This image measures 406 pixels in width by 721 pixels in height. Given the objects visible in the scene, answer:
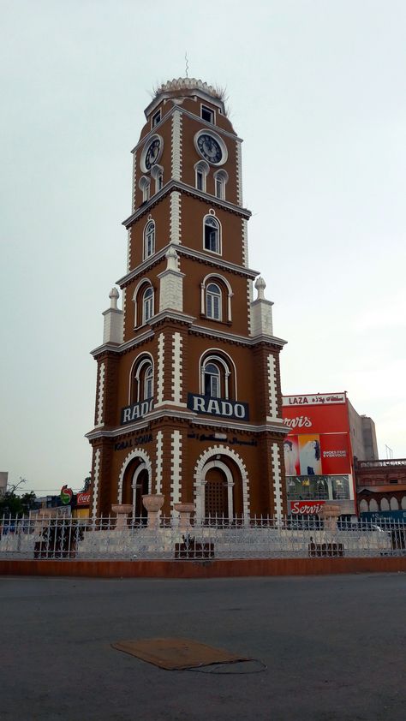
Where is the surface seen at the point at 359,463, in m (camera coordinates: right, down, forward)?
(15.63, 10.32, 57.28)

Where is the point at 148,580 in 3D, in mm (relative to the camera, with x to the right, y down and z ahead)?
(-1382, 5582, 14555)

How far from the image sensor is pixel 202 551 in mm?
15922

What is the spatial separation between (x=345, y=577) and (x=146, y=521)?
1097cm

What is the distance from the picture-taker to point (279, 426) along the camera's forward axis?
28.8 metres

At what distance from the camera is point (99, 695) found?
169 inches

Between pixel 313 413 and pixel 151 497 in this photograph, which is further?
pixel 313 413

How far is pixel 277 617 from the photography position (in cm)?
803

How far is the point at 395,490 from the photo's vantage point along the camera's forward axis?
54.3 metres

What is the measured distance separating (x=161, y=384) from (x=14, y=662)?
2064cm

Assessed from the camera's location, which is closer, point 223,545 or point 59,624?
point 59,624

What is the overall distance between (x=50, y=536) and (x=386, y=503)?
43.2 m

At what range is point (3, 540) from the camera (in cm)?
1934

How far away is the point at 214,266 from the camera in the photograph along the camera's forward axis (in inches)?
1195

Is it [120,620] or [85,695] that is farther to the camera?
[120,620]

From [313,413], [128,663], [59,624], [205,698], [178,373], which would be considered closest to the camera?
[205,698]

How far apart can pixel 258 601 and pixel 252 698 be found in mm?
5997

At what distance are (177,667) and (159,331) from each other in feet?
73.6

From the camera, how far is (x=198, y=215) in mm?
30969

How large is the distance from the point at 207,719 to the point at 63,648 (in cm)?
258

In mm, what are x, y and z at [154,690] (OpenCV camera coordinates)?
(-371, 2533, 4395)

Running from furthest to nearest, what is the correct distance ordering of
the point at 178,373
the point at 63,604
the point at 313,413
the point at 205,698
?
the point at 313,413 → the point at 178,373 → the point at 63,604 → the point at 205,698

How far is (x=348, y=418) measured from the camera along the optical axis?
188 ft
